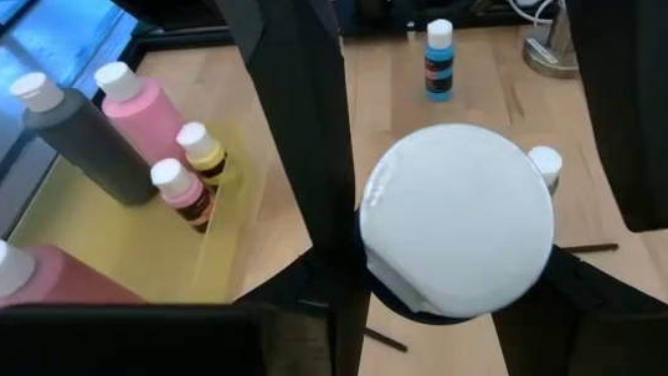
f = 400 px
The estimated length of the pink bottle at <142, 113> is 9.7 cm.
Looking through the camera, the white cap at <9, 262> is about 23.0 cm away.
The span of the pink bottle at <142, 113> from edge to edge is 4.9 cm.
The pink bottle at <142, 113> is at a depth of 34.1 cm.
